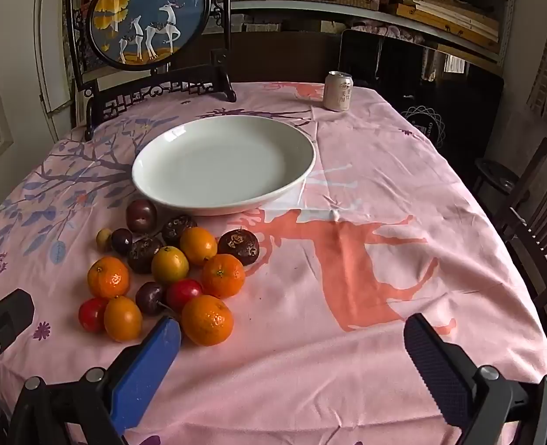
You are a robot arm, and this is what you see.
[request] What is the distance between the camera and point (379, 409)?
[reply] ~5.9 in
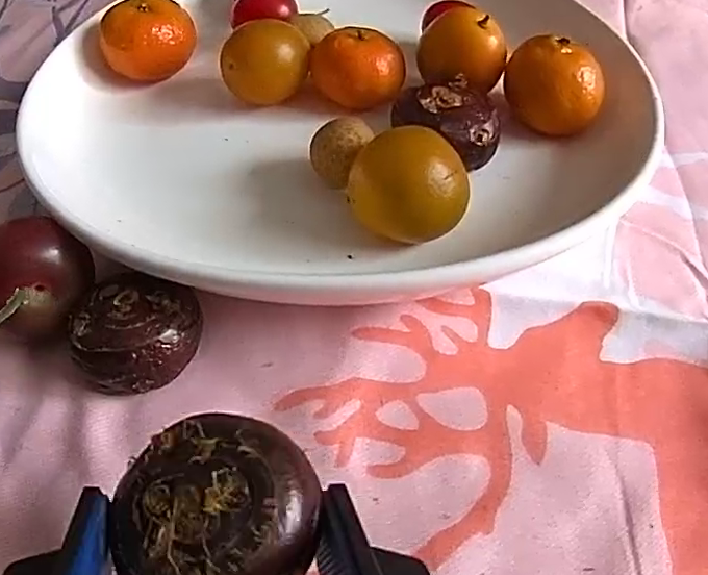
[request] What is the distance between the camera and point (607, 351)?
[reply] ~7.3 in
